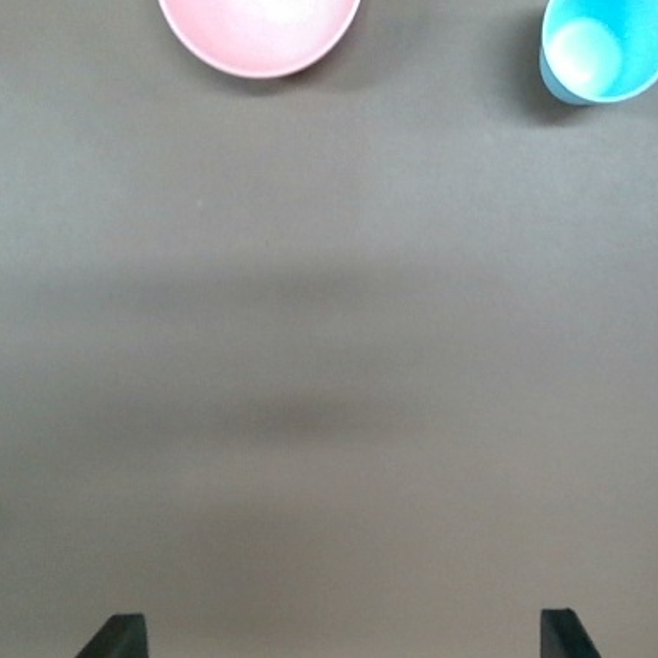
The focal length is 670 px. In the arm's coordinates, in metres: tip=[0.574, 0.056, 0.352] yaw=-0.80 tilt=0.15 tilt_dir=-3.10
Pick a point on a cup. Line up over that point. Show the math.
Cup: at (612, 28)
Where the gripper would land: (419, 349)
Error right in the image: about 0.128 m
Error up in the image: about 0.215 m
Image right, in the arm's axes = (cos(yaw), sin(yaw)) = (cos(-0.80), sin(-0.80)) = (0.697, -0.717)
Image up, in the arm's axes = (-sin(yaw), cos(yaw)) = (0.717, 0.697)
Move = error right * image right + error up * image up = 0.128 * (0.697, -0.717) + 0.215 * (0.717, 0.697) = (0.243, 0.058) m
New position = tip + move = (0.574, 0.056) + (0.243, 0.058) = (0.817, 0.114) m
Length of the move = sqrt(0.243^2 + 0.058^2) = 0.250 m
Lined up to begin with (within 0.02 m)? 0.250 >= 0.02, so no
